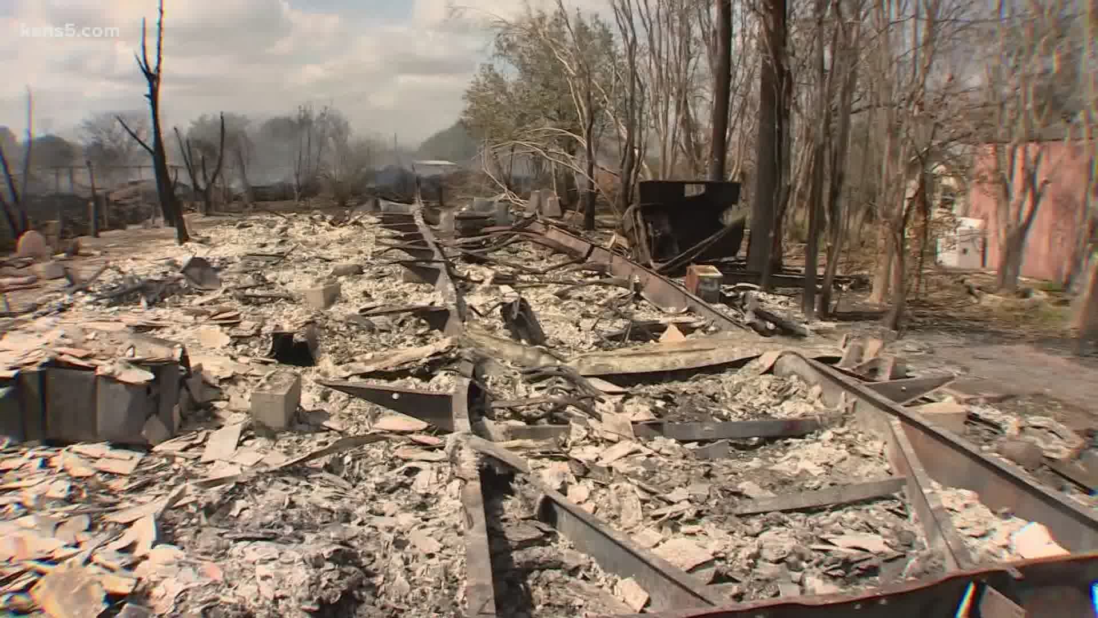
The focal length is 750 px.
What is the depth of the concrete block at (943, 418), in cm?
505.5
